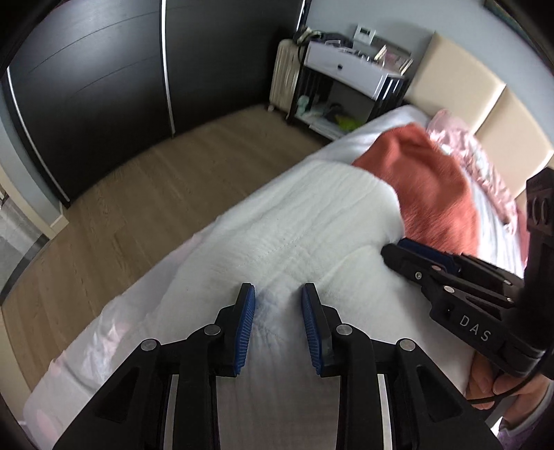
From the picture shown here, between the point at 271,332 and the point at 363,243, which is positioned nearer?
the point at 271,332

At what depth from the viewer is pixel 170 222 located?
0.790 m

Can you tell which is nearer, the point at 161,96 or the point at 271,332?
the point at 271,332

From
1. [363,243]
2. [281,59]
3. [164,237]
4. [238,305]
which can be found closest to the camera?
[238,305]

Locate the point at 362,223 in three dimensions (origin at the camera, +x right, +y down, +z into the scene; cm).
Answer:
(6.3, -0.8, 14.8)

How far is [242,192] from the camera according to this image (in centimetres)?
90.7

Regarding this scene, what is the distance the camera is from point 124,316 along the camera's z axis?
0.692 feet

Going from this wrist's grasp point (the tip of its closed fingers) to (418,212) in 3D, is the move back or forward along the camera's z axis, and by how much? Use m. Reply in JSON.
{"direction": "forward", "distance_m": 0.062}

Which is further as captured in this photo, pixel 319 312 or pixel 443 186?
pixel 443 186

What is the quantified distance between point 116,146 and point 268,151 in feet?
2.641

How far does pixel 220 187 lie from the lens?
90.6 cm

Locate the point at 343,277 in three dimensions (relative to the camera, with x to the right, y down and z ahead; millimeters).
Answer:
(42, 26, 126)

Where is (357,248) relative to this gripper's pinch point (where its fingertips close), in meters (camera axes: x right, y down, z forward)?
(0.055, -0.025, 0.008)

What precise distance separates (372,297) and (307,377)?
6.1cm

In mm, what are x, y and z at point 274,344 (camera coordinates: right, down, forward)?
(-1, 58, 103)

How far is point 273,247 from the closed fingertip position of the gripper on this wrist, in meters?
0.027

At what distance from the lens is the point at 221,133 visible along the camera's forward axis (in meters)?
1.106

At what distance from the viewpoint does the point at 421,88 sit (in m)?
0.741

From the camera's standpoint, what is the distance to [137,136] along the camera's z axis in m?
0.825

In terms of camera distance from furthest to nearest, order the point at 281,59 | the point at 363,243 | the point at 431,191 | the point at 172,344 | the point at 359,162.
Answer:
the point at 281,59, the point at 359,162, the point at 431,191, the point at 363,243, the point at 172,344

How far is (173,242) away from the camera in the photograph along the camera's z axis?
752mm

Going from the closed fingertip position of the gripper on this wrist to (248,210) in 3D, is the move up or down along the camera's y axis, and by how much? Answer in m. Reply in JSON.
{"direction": "up", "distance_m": 0.054}

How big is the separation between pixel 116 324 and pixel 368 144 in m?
0.613

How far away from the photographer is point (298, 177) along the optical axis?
180mm

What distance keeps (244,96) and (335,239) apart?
1.362 m

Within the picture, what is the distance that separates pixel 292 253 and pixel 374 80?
98.4cm

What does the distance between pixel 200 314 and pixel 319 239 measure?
8.9cm
